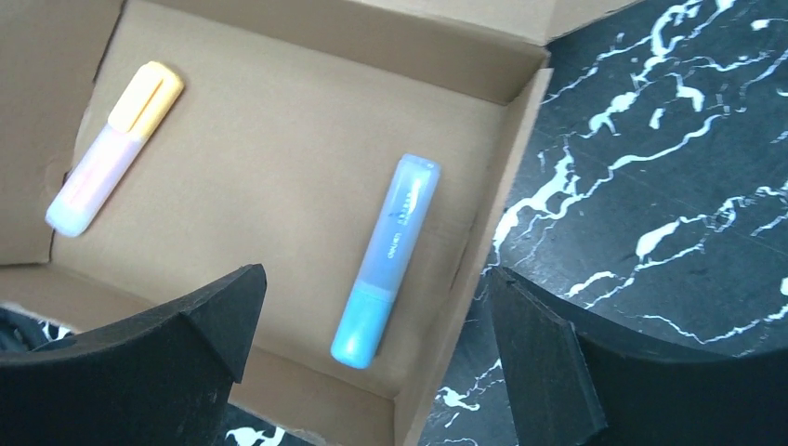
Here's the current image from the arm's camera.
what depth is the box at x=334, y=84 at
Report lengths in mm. 233 millimeters from the camera.
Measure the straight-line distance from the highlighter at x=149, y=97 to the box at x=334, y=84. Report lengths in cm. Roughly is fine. Roughly 11 centimeters.
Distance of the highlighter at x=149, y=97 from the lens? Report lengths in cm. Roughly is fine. Roughly 23 centimeters from the viewpoint.
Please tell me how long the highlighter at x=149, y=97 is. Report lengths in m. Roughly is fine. Best guess, 0.12 meters.
